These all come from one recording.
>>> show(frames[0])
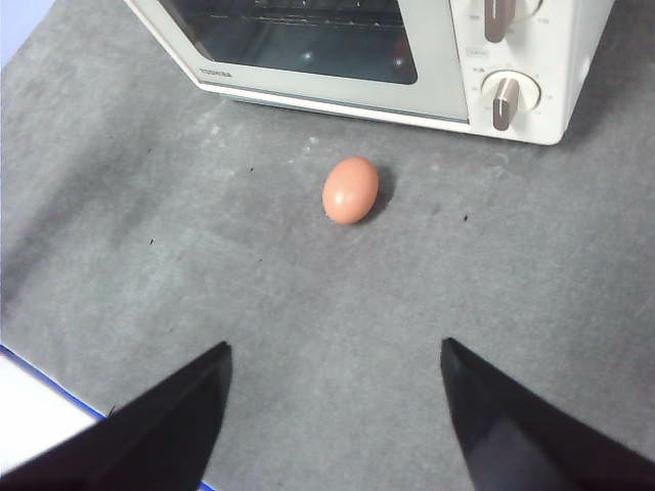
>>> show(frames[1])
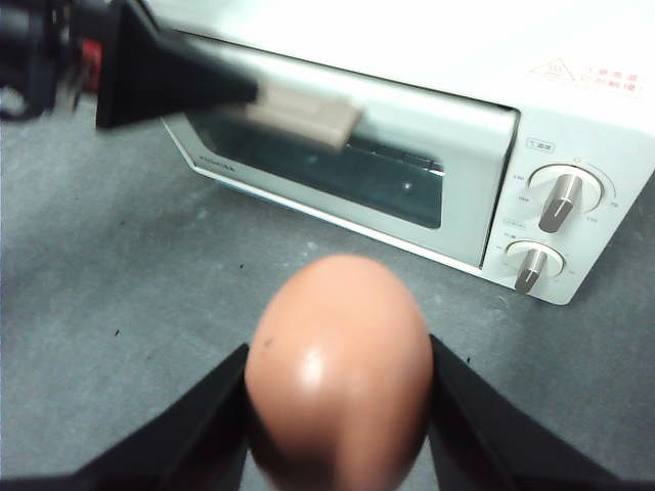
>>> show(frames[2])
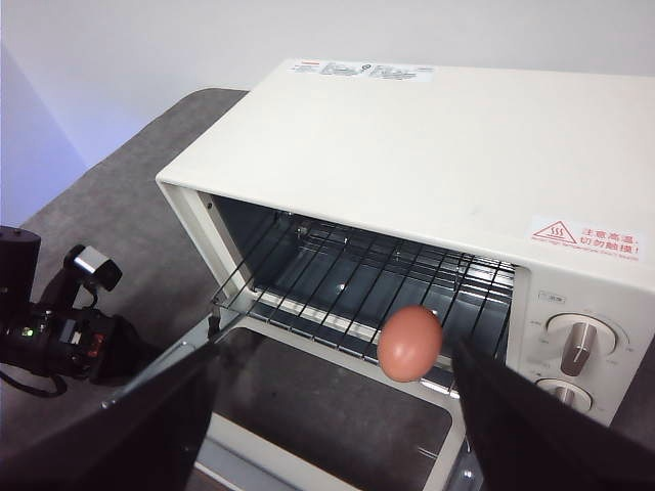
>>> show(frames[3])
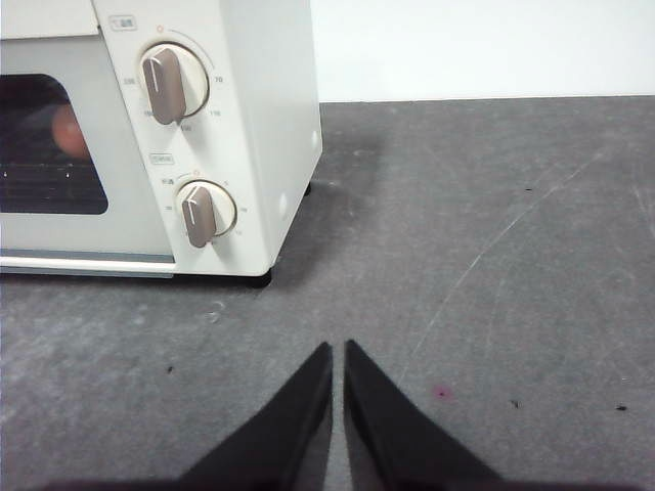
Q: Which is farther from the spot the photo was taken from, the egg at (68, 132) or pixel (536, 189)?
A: Pixel (536, 189).
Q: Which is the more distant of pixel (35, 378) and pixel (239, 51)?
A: Pixel (35, 378).
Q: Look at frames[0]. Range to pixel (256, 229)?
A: Around 419 millimetres.
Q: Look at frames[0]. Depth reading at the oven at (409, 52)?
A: Around 309 millimetres.
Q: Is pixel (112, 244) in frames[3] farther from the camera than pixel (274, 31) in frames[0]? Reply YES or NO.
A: NO.
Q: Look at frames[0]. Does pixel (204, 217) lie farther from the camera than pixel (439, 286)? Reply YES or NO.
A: YES.
